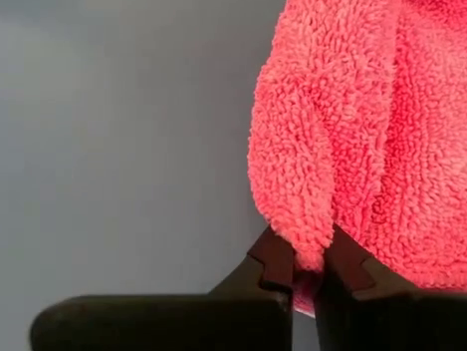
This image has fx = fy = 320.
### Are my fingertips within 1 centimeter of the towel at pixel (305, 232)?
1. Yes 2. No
2.

